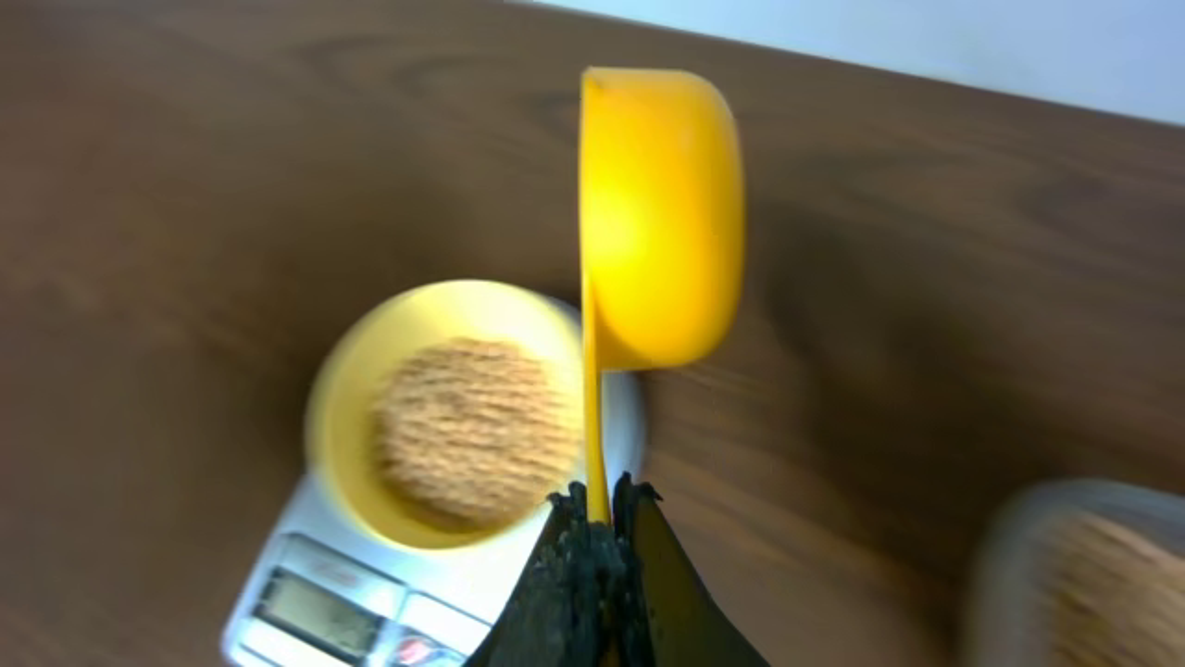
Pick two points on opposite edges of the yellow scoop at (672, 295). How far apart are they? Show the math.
Real size ≈ 2.8 cm
Edges: (582, 295), (737, 295)
Size in the image = 737 - 582 = 155 px
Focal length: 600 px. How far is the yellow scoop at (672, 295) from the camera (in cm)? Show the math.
Depth = focal length * real size / size in the image = 600 * 2.8 / 155 = 10.8 cm
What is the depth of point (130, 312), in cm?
38.4
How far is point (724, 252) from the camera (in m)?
0.104
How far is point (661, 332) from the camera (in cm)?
10.6
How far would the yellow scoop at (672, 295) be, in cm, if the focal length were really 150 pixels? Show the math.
Depth = focal length * real size / size in the image = 150 * 2.8 / 155 = 2.7 cm
